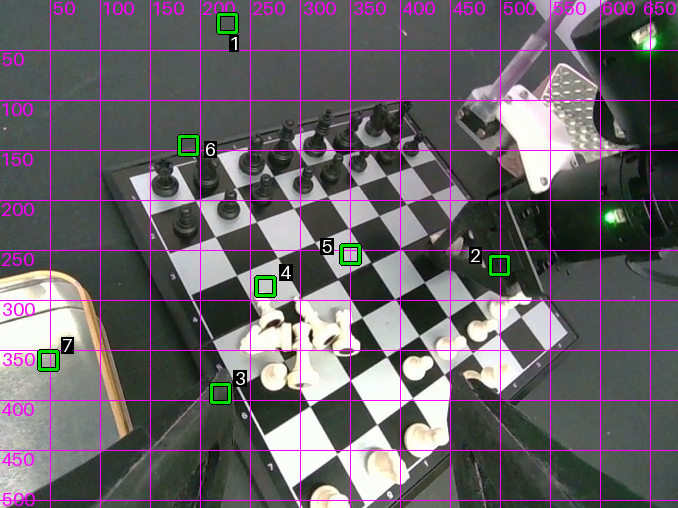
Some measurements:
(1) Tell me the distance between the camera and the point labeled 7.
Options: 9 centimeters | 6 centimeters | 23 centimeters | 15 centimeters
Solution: 23 centimeters
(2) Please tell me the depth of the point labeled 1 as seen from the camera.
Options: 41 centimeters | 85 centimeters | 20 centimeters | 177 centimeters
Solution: 41 centimeters
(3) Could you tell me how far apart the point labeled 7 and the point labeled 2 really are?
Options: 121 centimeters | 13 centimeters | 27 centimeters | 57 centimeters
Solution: 27 centimeters
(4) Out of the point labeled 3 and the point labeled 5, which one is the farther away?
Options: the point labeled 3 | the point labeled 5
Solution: the point labeled 5
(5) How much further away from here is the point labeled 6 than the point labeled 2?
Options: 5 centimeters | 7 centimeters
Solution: 7 centimeters
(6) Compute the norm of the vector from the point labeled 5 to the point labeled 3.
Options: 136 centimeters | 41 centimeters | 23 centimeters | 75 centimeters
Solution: 23 centimeters
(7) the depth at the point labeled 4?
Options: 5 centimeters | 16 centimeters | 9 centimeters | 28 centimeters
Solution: 28 centimeters
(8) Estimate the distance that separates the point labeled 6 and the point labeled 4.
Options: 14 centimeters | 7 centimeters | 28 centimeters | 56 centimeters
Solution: 14 centimeters
